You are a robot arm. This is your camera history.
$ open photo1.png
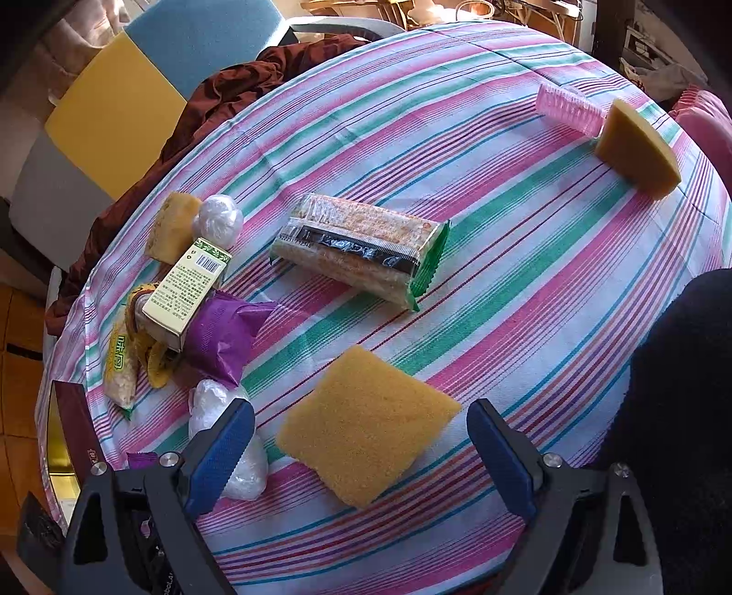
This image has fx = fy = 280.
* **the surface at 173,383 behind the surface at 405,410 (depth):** 80 mm.
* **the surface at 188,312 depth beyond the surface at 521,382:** 21 mm.
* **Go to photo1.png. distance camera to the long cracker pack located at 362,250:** 151 mm.
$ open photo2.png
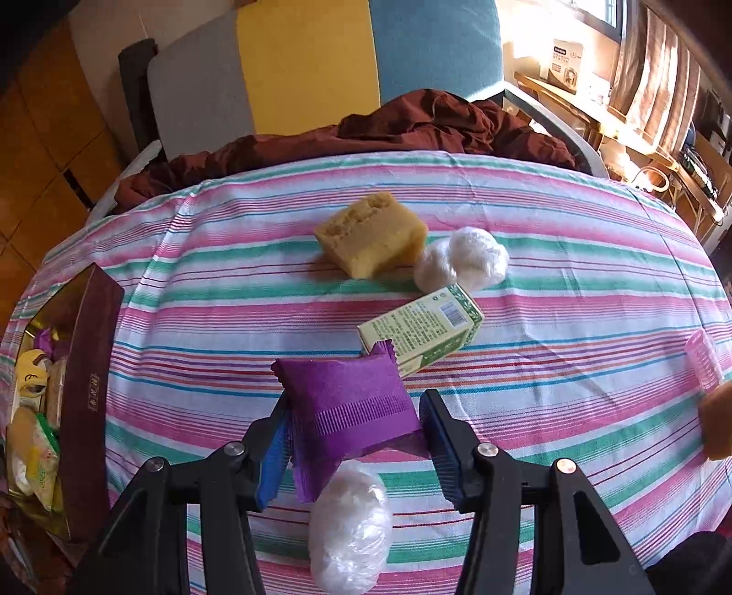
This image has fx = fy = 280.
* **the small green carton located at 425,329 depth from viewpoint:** 155 mm.
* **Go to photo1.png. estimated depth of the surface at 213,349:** 146 mm.
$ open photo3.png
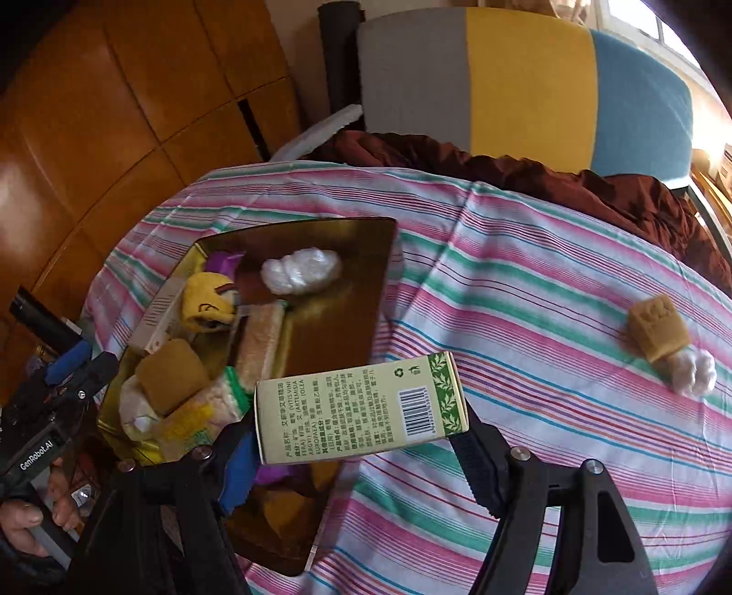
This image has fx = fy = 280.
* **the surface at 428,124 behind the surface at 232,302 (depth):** 446 mm.
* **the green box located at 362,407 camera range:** 89 mm.
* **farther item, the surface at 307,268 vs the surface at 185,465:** The surface at 307,268.
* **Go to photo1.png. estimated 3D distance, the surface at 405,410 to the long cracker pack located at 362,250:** 87 mm.
